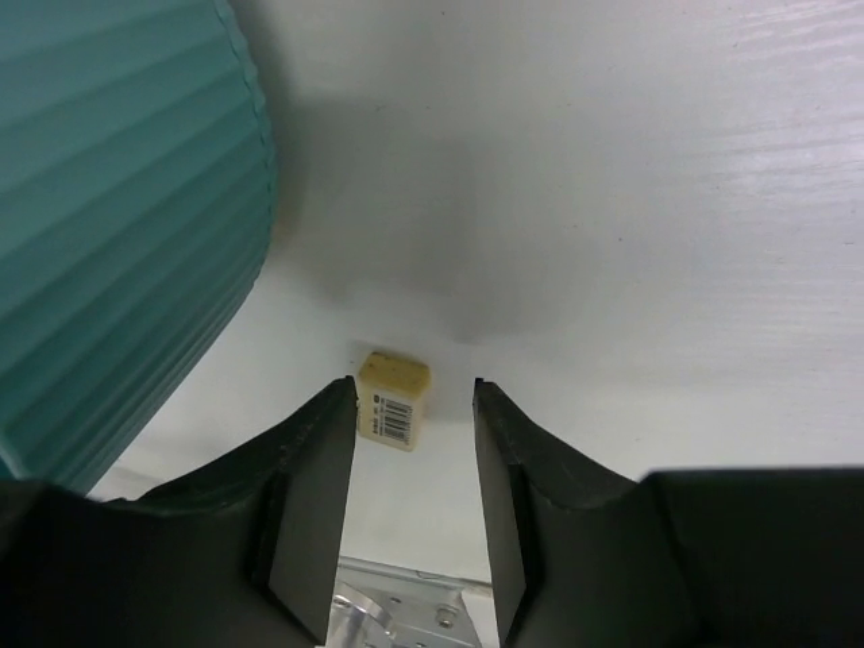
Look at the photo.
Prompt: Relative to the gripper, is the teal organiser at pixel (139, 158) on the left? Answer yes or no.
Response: Yes

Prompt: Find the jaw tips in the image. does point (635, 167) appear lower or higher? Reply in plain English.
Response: Point (635, 167) is higher in the image.

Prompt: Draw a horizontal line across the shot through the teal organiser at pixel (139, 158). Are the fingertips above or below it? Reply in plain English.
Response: In the shot, the fingertips are below the teal organiser at pixel (139, 158).

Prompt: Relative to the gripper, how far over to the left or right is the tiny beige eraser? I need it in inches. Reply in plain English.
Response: 0.3 inches left, roughly.

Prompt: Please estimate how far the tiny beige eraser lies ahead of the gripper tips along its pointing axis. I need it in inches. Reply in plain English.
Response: 0.6 inches ahead.

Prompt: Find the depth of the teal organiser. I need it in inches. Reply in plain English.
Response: About 3.2 inches from the camera.

